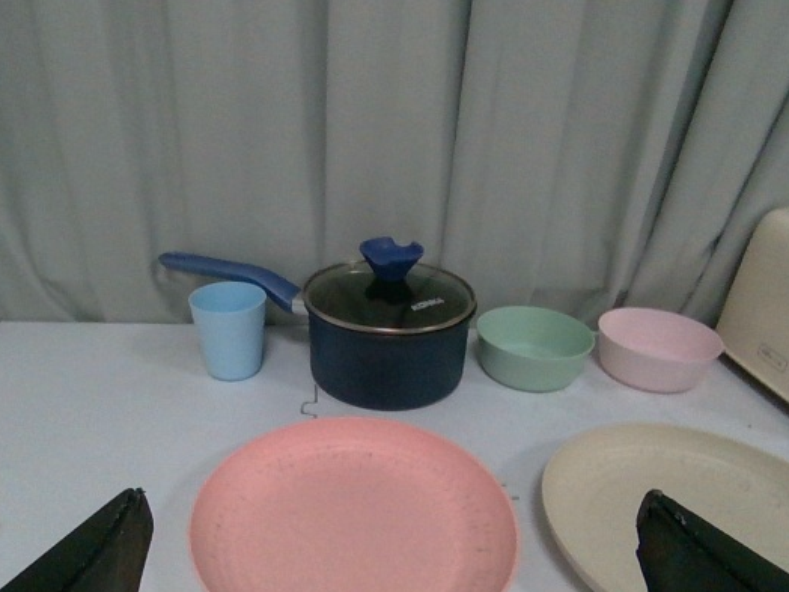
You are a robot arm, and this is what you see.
The along-axis distance from the fingertips to the pink plate @ <354, 537> works out to 24.5 cm.
To face the pink plate @ <354, 537> head-on, the arm should shift in its camera frame down.
